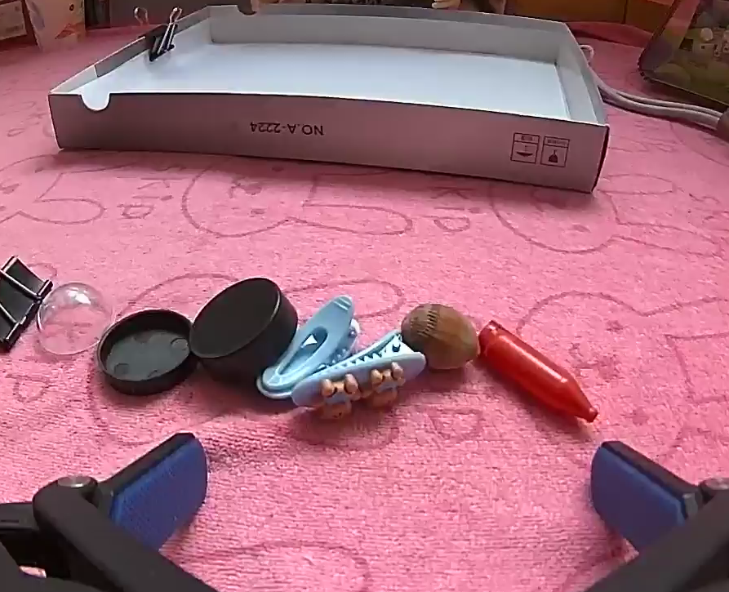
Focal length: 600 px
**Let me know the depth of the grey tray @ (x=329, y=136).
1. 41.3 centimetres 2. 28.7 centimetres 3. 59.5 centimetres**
2

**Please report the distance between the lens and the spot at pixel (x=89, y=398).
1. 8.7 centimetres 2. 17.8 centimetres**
2

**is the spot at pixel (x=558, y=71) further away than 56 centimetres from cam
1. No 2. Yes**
1

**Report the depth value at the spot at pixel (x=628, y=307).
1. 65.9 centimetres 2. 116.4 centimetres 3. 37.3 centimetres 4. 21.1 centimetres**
4

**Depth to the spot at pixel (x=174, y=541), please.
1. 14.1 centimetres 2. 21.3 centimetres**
1

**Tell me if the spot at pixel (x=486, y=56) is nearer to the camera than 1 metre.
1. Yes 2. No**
1

